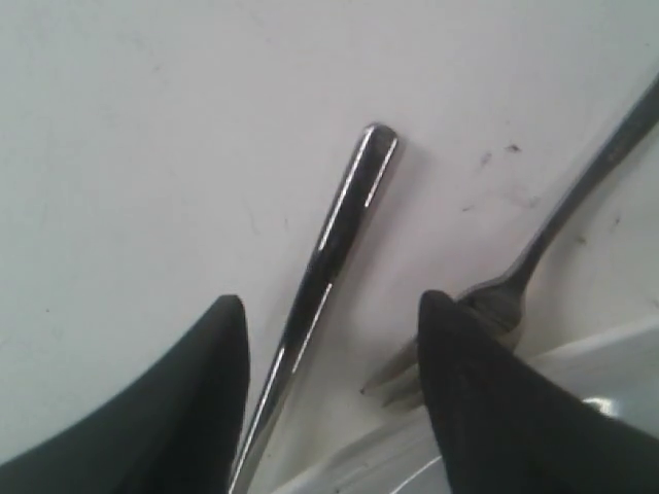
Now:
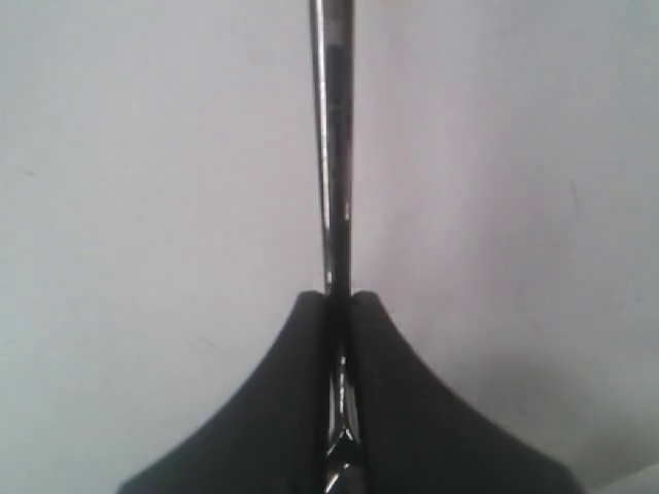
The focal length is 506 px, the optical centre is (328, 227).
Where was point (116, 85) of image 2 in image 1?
out of view
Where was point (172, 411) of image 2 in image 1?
out of view
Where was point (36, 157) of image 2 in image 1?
out of view
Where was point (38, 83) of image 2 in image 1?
out of view
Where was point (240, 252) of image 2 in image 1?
out of view
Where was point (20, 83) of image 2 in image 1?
out of view
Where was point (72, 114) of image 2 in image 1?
out of view
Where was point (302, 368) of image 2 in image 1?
on the gripper
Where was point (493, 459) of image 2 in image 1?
on the gripper
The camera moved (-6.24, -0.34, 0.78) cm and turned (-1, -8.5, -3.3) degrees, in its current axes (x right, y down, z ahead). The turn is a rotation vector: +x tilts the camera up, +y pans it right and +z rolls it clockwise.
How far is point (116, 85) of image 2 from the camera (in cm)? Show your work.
Same point in image 1: out of view, so can't triangulate
Depth by eye ≈ 14.4 cm
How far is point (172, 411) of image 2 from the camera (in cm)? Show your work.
Same point in image 1: out of view, so can't triangulate
Depth by eye ≈ 16.6 cm
